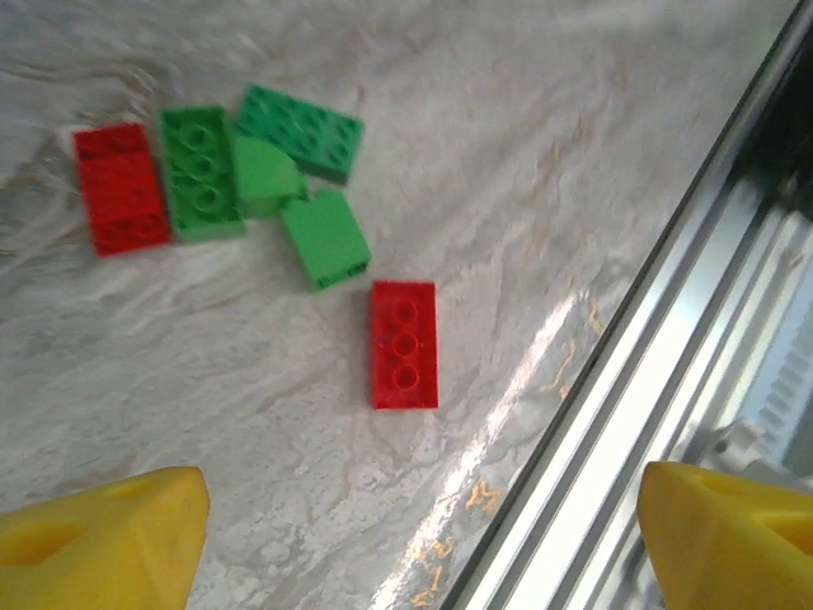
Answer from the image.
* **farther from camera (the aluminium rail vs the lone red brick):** The aluminium rail
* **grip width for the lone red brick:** 3.3 cm
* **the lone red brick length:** 6.4 cm
